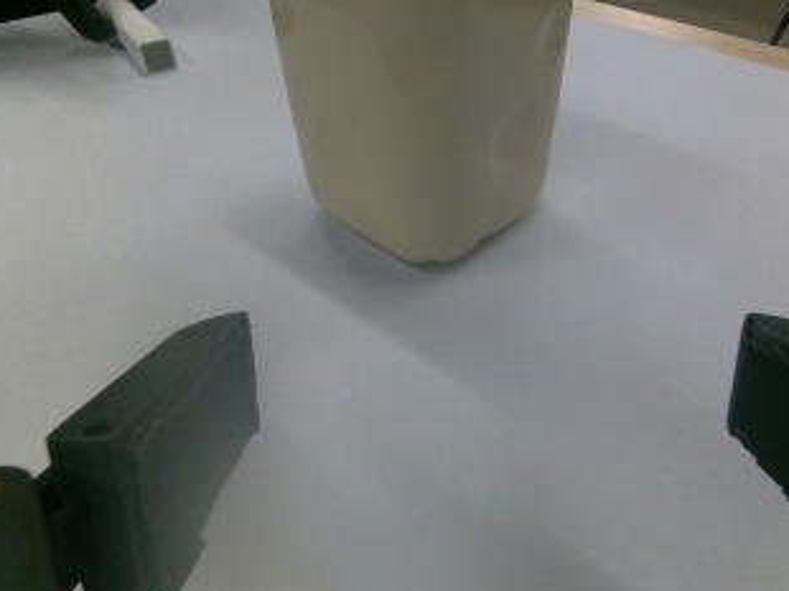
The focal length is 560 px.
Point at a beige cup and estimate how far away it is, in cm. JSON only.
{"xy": [426, 72], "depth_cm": 15.4}
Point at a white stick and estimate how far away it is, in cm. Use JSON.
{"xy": [143, 39], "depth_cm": 33.2}
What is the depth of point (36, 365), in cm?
18.1
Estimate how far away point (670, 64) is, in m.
0.349
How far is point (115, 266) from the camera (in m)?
0.216
